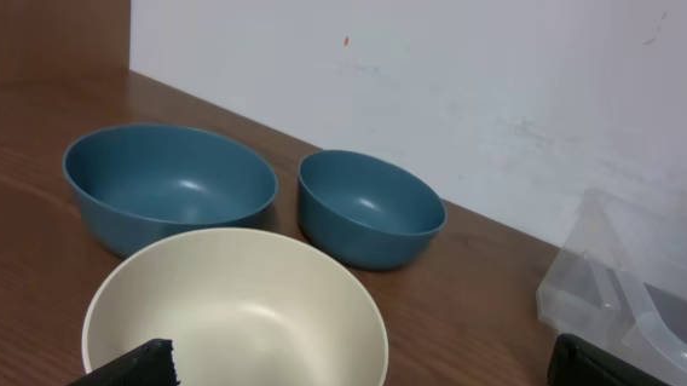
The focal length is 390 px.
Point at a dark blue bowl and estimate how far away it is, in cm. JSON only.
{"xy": [167, 180], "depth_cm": 40.3}
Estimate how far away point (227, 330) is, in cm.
28.3
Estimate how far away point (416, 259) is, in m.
0.450
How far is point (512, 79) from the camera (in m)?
0.513
